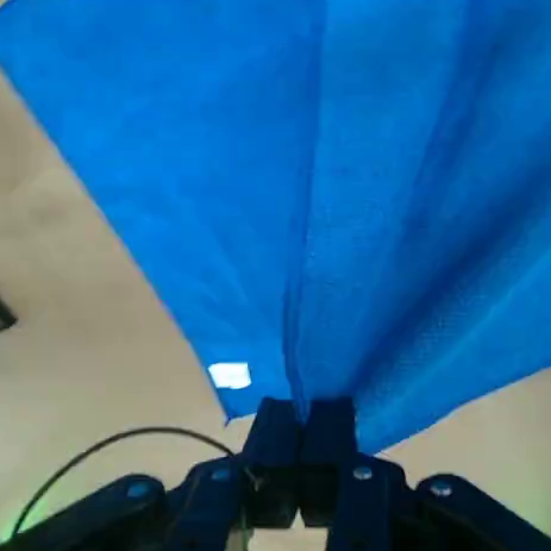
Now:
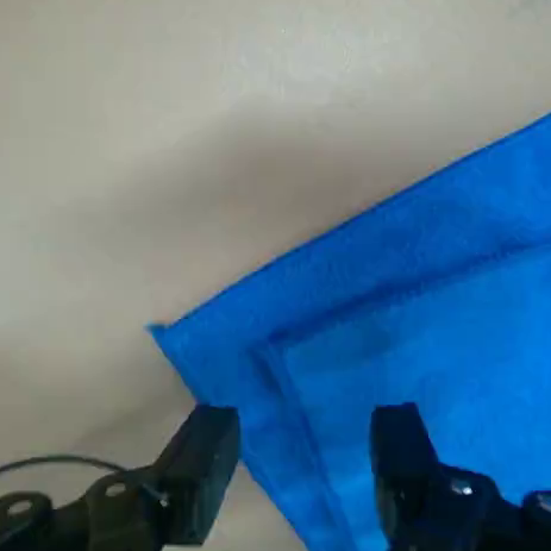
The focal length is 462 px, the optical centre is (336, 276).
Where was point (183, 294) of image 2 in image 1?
out of view
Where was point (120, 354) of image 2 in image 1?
out of view
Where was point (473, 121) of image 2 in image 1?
out of view
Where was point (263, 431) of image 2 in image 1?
[51, 123]
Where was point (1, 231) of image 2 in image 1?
out of view
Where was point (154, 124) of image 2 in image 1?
out of view
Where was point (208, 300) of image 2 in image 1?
out of view
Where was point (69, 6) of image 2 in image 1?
out of view
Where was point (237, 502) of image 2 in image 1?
[51, 177]
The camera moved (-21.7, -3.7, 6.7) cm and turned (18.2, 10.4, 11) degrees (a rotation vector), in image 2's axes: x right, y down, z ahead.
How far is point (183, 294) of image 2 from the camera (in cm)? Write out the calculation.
Same point in image 1: out of view, so can't triangulate
Depth ~ 19.3 cm
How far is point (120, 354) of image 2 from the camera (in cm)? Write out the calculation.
Same point in image 1: out of view, so can't triangulate
Depth ~ 19.9 cm
